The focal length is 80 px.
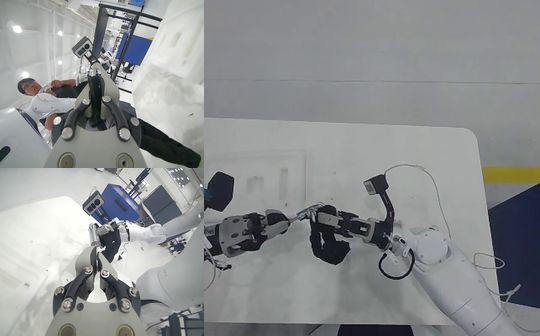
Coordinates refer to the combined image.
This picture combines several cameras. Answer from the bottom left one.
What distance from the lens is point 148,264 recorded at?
2.295 meters

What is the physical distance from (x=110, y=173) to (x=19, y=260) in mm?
7151

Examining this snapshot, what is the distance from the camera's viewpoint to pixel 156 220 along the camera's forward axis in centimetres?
297.8

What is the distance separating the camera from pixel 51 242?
33.2 cm

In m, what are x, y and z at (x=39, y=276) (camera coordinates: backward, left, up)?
(-0.218, 0.172, -0.070)

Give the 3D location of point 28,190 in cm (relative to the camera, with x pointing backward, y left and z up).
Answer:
(-111.9, 114.0, 104.3)

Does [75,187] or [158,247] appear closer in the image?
[75,187]

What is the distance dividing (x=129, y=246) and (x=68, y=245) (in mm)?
2053

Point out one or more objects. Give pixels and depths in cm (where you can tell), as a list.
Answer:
- keyhole [95,245]
- key [97,264]: 11.9 cm
- chrome cylinder lock [94,235]: 14.9 cm
- black braided cable [111,244]

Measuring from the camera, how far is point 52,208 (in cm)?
42.8

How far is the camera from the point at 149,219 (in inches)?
81.86

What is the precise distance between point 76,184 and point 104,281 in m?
2.969

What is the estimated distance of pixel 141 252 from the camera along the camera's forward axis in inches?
95.64

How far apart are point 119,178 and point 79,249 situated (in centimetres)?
709.2

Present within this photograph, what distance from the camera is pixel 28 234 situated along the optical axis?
0.291 metres

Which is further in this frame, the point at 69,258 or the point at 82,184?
the point at 82,184

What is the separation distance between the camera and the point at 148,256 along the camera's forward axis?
2.594 metres

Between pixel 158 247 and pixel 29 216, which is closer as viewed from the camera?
pixel 29 216
